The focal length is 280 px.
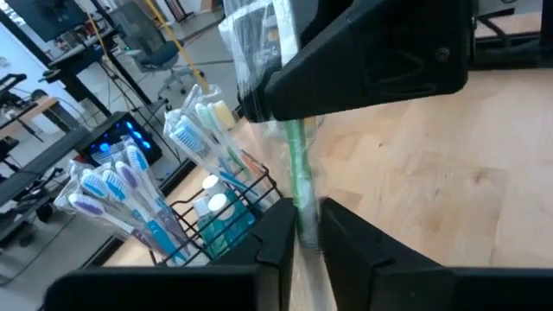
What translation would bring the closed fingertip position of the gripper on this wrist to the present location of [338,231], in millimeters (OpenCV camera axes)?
(7, 2, -29)

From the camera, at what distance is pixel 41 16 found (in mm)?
2249

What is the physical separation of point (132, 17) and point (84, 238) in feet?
8.143

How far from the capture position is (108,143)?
88.14 inches

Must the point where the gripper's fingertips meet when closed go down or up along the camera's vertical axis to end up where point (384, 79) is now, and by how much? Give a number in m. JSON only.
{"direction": "up", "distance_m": 0.047}

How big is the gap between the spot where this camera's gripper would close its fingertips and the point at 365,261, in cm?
4.8

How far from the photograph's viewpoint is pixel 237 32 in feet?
0.334

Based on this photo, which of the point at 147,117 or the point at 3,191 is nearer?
the point at 3,191

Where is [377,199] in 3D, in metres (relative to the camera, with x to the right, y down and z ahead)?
(0.123, 0.051, 0.348)

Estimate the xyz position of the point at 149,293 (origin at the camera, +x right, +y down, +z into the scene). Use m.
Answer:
(-0.017, 0.018, 0.036)

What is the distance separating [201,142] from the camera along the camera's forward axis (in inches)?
10.59

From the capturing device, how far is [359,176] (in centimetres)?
38.4

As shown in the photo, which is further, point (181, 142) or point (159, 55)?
point (159, 55)

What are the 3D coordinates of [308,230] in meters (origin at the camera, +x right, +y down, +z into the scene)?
(0.010, 0.024, 0.095)

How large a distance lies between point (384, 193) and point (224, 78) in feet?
10.298

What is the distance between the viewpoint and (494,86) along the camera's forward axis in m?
0.404

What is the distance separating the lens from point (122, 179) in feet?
0.843

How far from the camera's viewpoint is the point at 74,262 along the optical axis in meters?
1.923

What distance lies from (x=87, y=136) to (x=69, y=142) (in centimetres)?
13.7

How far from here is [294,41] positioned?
9.6cm

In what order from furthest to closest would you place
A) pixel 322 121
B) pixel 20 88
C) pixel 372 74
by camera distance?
pixel 20 88 → pixel 322 121 → pixel 372 74

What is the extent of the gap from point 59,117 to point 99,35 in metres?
0.868

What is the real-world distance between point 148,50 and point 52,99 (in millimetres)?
1504

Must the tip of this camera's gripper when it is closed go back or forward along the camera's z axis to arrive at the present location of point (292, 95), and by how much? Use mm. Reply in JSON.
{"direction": "back", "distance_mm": 24}

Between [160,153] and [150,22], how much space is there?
1.858 meters

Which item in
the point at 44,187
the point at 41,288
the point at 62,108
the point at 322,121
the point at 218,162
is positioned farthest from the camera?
the point at 44,187
